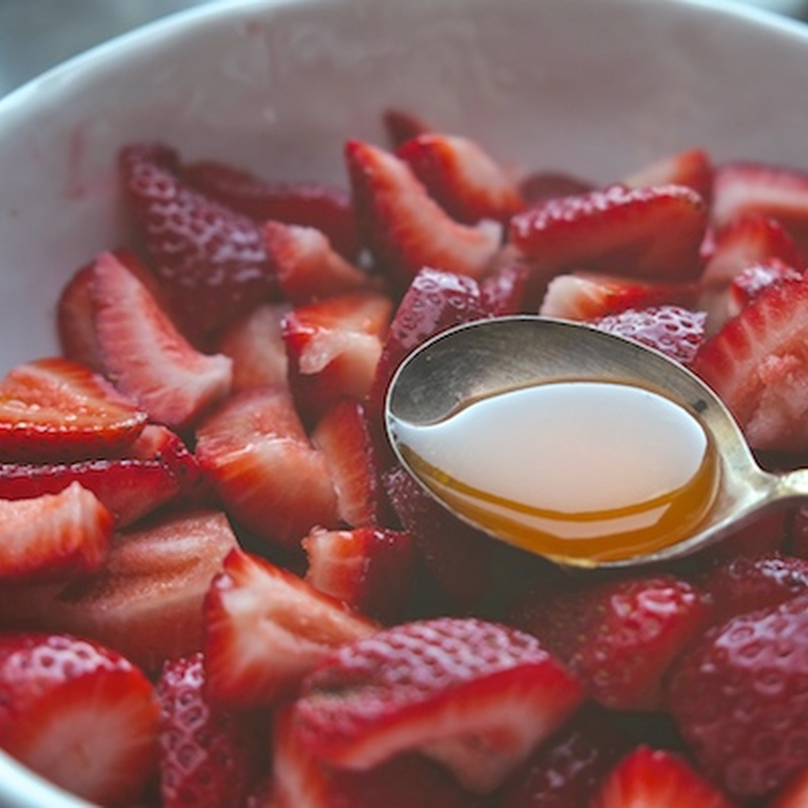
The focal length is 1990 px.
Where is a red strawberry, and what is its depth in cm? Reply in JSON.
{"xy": [437, 699], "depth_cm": 24.2}
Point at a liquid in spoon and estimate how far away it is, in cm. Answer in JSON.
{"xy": [568, 467], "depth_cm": 28.1}
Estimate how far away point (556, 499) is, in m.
0.279
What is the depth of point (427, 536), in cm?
27.9
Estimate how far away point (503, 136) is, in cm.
36.9
